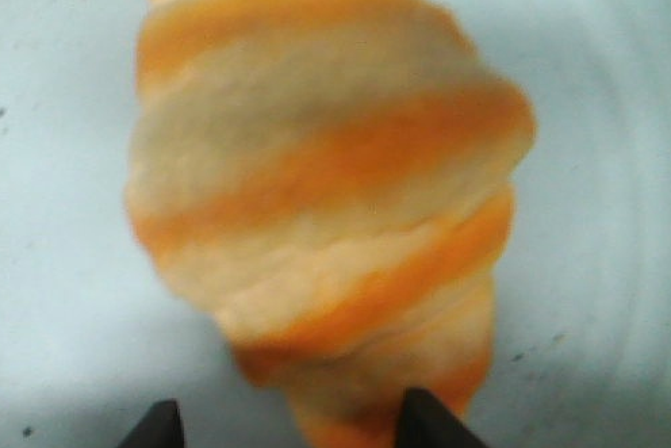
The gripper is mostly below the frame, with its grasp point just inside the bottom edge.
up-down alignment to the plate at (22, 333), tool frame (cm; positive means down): -0.7
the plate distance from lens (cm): 14.3
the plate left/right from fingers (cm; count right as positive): -5.9
